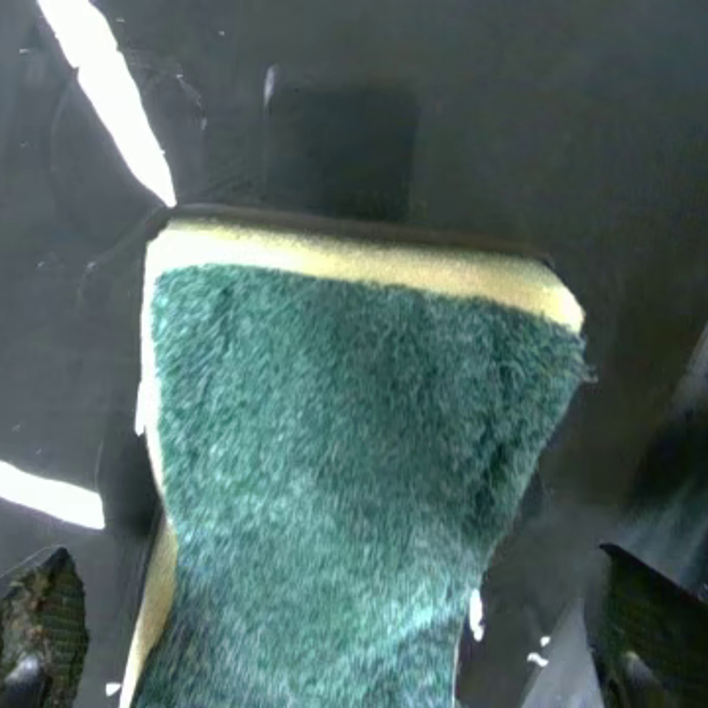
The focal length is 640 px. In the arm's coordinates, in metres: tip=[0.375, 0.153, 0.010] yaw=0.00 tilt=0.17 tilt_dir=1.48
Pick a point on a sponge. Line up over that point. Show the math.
Sponge: pixel (362, 364)
Where the gripper would land: (329, 582)
Gap right in the picture ~ 0.004 m
Gap up in the picture ~ 0.038 m
Picture right, in the arm's axes = (cos(yaw), sin(yaw)) = (cos(0.00), sin(0.00)) = (1.000, 0.000)
Picture up, in the arm's axes = (-sin(yaw), cos(yaw)) = (0.000, 1.000)
Move = gap right * picture right + gap up * picture up = 0.004 * (1.000, 0.000) + 0.038 * (0.000, 1.000) = (0.004, 0.038) m
New position = tip + move = (0.375, 0.153) + (0.004, 0.038) = (0.379, 0.191) m
Length of the move = sqrt(0.004**2 + 0.038**2) = 0.038 m
Lined up already (within 0.02 m)? 0.038 >= 0.02, so no
